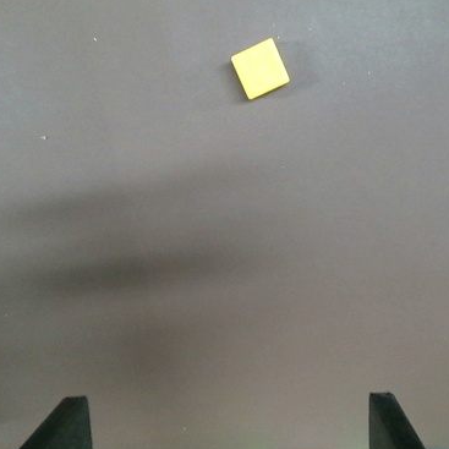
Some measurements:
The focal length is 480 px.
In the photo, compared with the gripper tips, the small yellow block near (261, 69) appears higher.
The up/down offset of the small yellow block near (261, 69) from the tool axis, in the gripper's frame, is 0.192 m up.
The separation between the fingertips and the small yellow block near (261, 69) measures 0.422 m.
